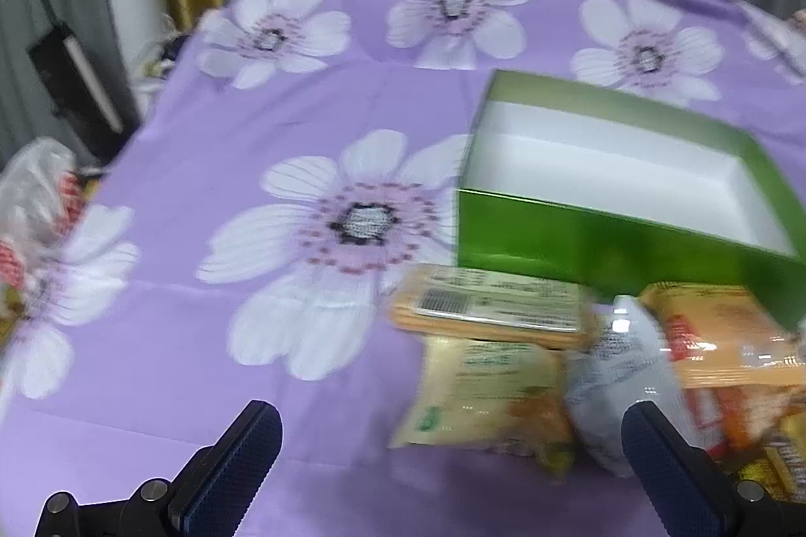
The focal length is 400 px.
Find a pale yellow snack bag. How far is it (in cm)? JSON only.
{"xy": [483, 397], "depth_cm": 16.5}
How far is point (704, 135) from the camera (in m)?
0.319
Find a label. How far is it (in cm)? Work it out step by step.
Location: (496, 306)
Endpoints: (424, 289), (579, 309)
Span in pixels = √((579 − 424)² + (309 − 289)²) = 156 px
Actual span ≈ 8.4 cm
Depth = focal length × actual span ÷ span in pixels = 400 × 8.4 ÷ 156 = 21.5 cm
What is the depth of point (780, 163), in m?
0.400
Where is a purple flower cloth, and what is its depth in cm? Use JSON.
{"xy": [299, 167], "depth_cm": 32.8}
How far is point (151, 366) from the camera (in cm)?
19.5
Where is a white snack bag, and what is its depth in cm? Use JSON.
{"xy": [620, 390], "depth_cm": 13.4}
